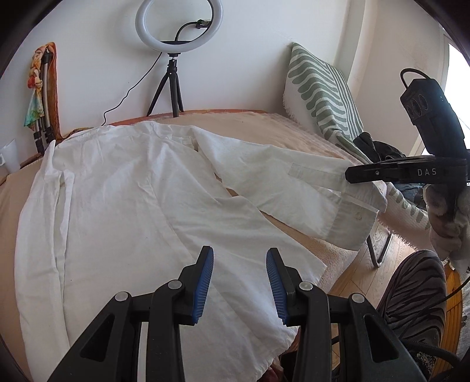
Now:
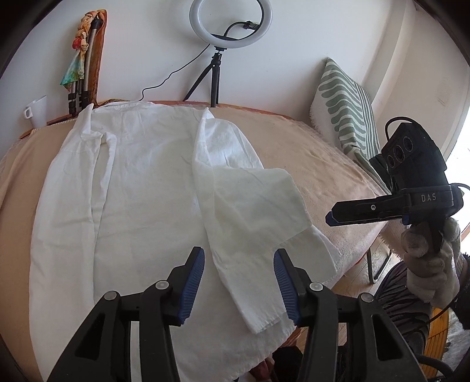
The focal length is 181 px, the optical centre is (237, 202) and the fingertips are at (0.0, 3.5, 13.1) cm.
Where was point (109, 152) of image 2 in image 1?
[66, 194]
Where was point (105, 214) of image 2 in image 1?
[67, 261]
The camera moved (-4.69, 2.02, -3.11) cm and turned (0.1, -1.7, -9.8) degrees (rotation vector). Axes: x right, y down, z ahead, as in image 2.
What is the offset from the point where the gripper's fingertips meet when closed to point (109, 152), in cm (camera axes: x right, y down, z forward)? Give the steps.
Same point in image 1: (66, 194)
Lens distortion: too large to triangulate
Depth by eye ≈ 21.7 cm
Right of the camera ≈ -19.4 cm
Down from the camera ≈ -7.6 cm
Offset = (right, down, depth) - fingertips = (-19.4, -7.6, 21.7) - (0.0, 3.5, 13.1) = (-19.4, -11.1, 8.6) cm
Between the fingers? no
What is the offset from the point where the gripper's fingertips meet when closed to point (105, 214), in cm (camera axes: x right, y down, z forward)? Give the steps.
Same point in image 1: (67, 261)
Lens distortion: too large to triangulate
Depth by eye ≈ 16.1 cm
Right of the camera ≈ -14.5 cm
Down from the camera ≈ 1.2 cm
Offset = (right, down, depth) - fingertips = (-14.5, 1.2, 16.1) - (0.0, 3.5, 13.1) = (-14.5, -2.3, 3.0) cm
Between the fingers? no
